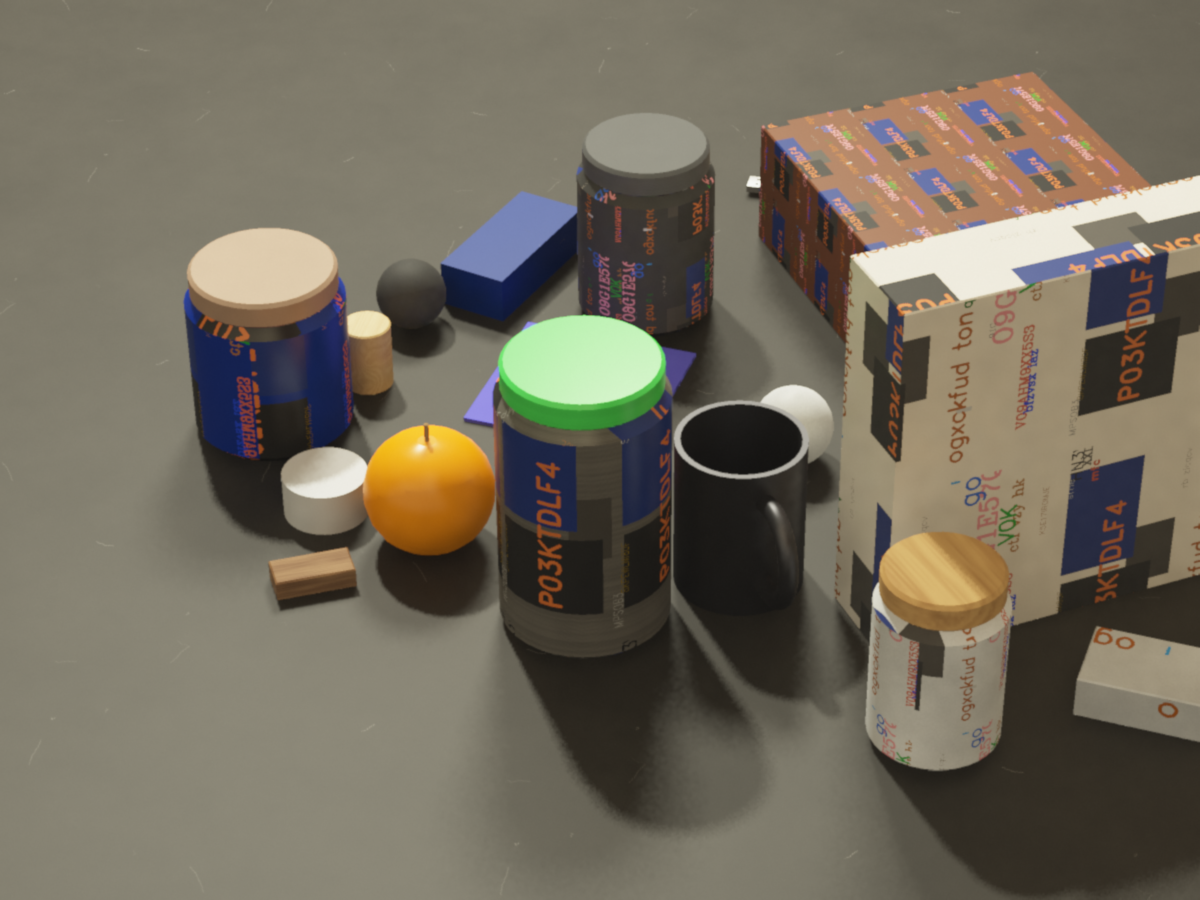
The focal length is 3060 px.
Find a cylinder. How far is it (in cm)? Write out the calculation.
Position in the image: (370, 352)
Edge pixels: (368, 311), (373, 394)
Size in the image = √((373 - 368)² + (394 - 311)²) = 83 px
Real size ≈ 4.6 cm
Depth = focal length × real size / size in the image = 3060 × 4.6 / 83 = 169.6 cm
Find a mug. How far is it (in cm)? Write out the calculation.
Position in the image: (739, 515)
Edge pixels: (738, 615), (742, 401)
Size in the image = √((742 - 738)² + (615 - 401)²) = 214 px
Real size ≈ 10.7 cm
Depth = focal length × real size / size in the image = 3060 × 10.7 / 214 = 153.0 cm
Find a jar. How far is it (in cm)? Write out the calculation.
Position in the image: (646, 222)
Edge pixels: (577, 225), (713, 225)
Size in the image = 713 - 577 = 136 px
Real size ≈ 7.6 cm
Depth = focal length × real size / size in the image = 3060 × 7.6 / 136 = 171.0 cm
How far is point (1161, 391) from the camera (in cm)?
146.8
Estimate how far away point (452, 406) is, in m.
1.678
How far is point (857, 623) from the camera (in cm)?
151.7
